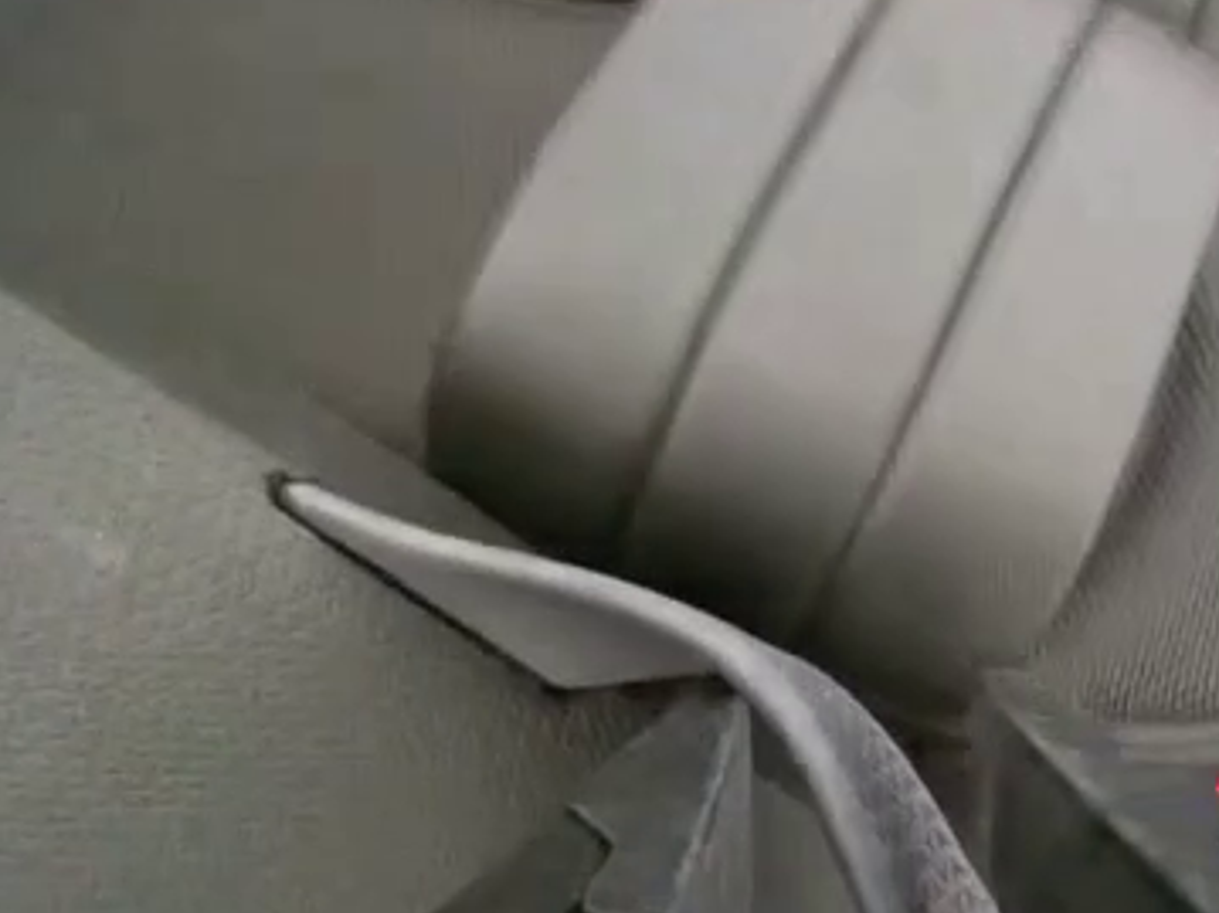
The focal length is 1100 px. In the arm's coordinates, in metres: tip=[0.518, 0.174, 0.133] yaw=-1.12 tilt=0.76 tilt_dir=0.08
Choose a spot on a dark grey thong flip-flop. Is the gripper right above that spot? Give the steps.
Dark grey thong flip-flop: at (8, 605)
Spot straight below the gripper: (864, 707)
Error right in the image ≈ -0.083 m
Error up in the image ≈ 0.010 m
Image right, in the arm's axes = (cos(yaw), sin(yaw)) = (cos(-1.12), sin(-1.12)) = (0.436, -0.900)
Image up, in the arm's axes = (-sin(yaw), cos(yaw)) = (0.900, 0.436)
Move = error right × image right + error up × image up = -0.083 × (0.436, -0.900) + 0.010 × (0.900, 0.436) = (-0.027, 0.079) m
Goal = tip + move = (0.518, 0.174) + (-0.027, 0.079) = (0.491, 0.253) m
Distance to move = √((-0.027)² + 0.079²) = 0.083 m
Lined up (within 0.02 m)? 0.083 ≥ 0.02, so no
